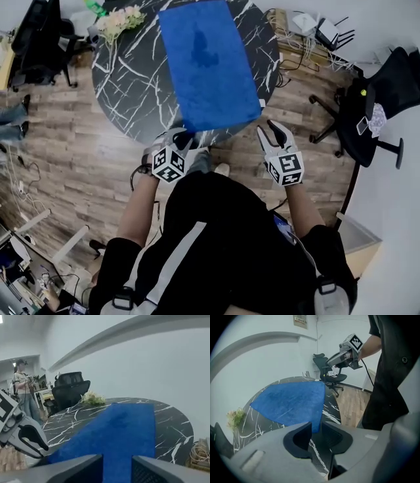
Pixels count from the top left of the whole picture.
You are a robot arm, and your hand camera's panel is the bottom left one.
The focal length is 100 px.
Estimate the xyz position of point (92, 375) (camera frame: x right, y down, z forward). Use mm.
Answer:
(-216, -411, 1697)

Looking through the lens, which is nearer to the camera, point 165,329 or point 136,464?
point 136,464

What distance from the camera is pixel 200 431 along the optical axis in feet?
2.10

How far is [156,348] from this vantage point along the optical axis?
0.82m

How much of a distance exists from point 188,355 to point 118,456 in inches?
37.12

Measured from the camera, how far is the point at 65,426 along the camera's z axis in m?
0.46

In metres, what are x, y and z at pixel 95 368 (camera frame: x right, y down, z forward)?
(-0.152, -0.503, 1.584)

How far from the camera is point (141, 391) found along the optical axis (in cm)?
105.8

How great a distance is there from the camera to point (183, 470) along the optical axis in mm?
49

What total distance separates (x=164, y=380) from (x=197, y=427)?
0.58 metres

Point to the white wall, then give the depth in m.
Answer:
[181, 355], 0.671 m

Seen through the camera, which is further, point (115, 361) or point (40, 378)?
point (40, 378)

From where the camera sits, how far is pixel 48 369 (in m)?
3.43

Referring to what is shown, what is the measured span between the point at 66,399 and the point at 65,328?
1.65 metres

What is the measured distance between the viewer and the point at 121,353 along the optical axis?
115.6 cm

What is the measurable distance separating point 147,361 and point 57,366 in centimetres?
289.0

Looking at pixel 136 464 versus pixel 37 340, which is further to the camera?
pixel 37 340

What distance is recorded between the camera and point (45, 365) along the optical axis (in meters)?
3.52
